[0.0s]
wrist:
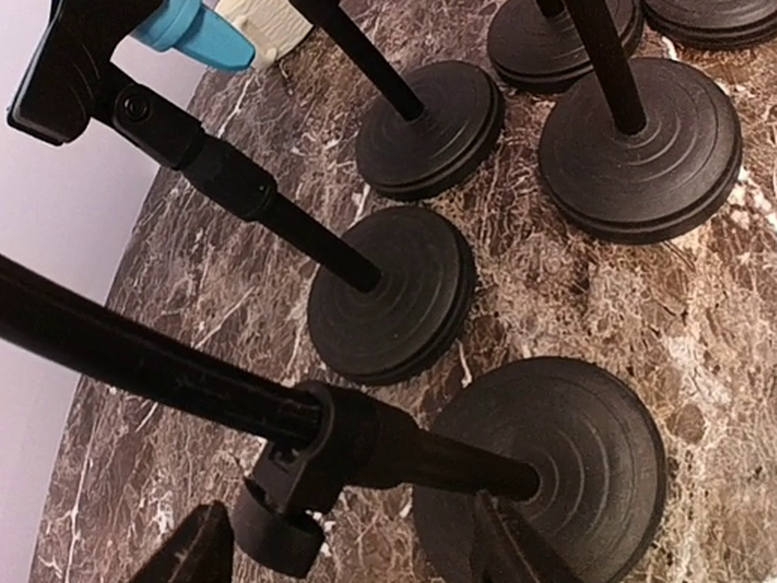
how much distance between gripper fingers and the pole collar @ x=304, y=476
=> 14mm
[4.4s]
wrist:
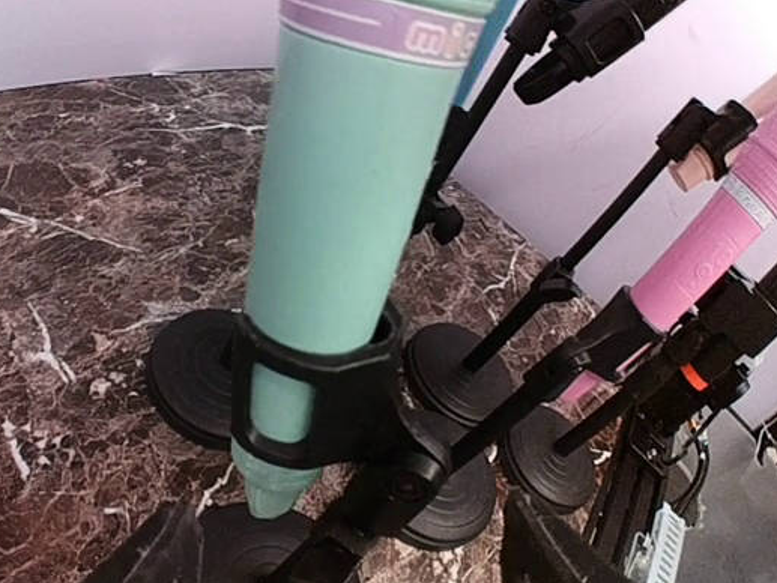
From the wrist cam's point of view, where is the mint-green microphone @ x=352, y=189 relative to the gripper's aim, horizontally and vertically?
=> 0mm to the left, 61mm up
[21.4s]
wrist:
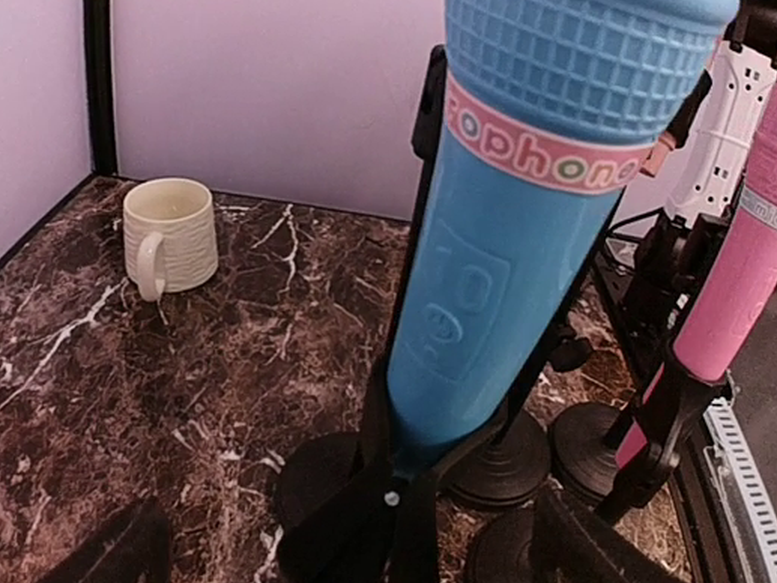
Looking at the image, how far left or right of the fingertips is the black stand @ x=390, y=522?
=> 10mm to the right
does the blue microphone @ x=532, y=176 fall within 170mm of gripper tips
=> yes
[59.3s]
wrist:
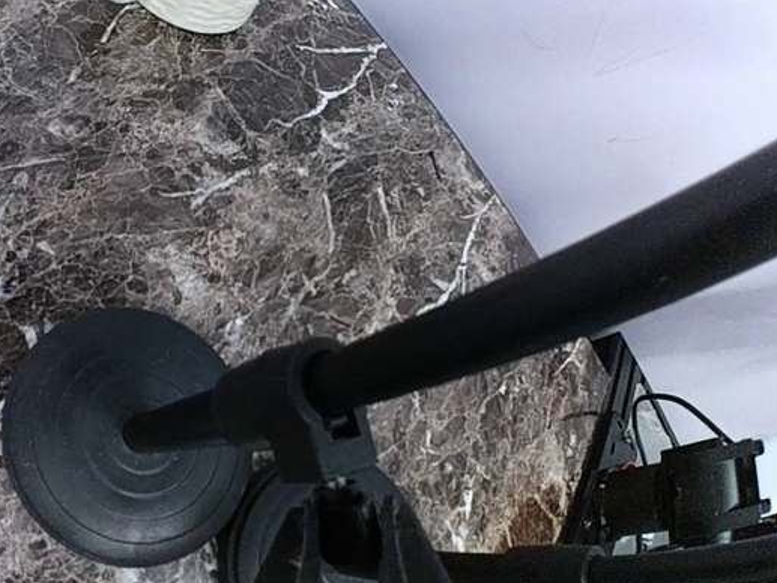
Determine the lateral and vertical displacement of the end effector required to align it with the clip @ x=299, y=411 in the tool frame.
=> 9mm to the left, 27mm up
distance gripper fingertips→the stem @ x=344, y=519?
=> 12mm
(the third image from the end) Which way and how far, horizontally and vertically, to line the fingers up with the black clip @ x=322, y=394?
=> 6mm to the left, 11mm up
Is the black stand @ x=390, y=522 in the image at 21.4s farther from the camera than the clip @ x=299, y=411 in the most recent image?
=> yes
